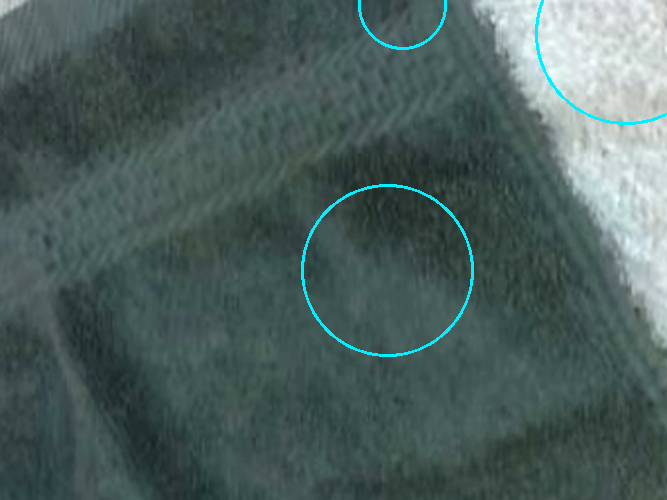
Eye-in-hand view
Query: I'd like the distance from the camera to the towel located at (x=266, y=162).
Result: 28.3 centimeters
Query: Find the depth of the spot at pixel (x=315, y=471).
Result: 30.0 centimeters
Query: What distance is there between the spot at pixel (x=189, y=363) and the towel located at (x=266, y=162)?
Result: 5.9 centimeters
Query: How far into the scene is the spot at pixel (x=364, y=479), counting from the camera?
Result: 29.5 centimeters
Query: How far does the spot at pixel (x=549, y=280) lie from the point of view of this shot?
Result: 26.4 centimeters
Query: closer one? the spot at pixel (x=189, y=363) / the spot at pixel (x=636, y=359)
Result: The spot at pixel (x=636, y=359)
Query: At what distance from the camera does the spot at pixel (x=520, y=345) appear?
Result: 27.0 centimeters
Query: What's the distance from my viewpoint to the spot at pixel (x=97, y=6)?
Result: 28.8 centimeters
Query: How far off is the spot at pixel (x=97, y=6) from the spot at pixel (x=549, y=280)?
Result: 12.6 centimeters
